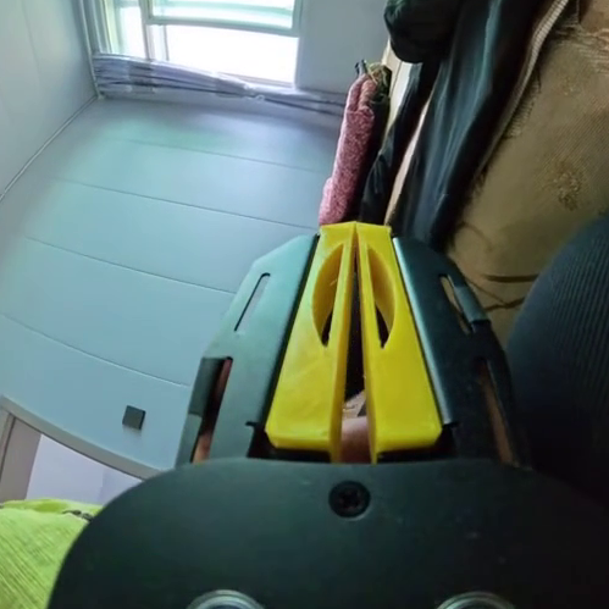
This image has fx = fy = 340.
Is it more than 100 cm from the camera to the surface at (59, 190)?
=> yes
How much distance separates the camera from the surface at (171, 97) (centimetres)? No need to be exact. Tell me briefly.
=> The surface at (171, 97) is at a depth of 255 cm.
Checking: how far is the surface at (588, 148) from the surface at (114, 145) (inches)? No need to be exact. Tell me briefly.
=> Measured point to point, the surface at (588, 148) and the surface at (114, 145) are 119 in apart.
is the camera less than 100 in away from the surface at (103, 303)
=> yes
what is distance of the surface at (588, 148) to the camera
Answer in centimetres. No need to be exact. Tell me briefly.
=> The z-distance from the camera to the surface at (588, 148) is 14 cm.
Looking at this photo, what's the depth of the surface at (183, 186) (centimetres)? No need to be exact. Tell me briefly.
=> The range from the camera to the surface at (183, 186) is 220 cm.
